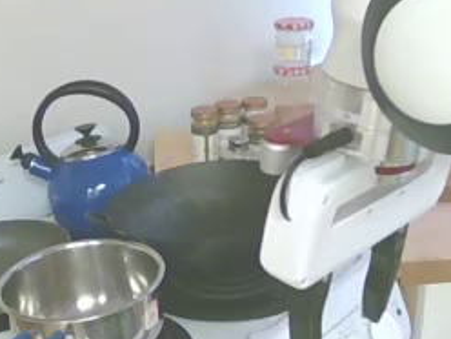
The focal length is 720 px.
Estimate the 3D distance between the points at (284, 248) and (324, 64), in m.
0.129
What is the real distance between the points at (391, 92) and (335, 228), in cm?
14.6
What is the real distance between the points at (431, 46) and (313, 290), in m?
0.233
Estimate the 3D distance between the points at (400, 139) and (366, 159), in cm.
2.7
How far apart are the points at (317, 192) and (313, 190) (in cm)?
0.3
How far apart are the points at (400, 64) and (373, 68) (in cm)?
2.2
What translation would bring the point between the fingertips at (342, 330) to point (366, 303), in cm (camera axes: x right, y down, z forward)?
2.7, -1.8, 2.4
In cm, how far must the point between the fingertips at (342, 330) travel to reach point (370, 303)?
4.0
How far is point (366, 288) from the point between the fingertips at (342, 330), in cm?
4.5
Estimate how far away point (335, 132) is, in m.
0.471
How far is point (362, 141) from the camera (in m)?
0.471
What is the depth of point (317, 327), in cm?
53.0
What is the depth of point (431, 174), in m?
0.554
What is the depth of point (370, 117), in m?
0.463
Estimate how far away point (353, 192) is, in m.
0.484
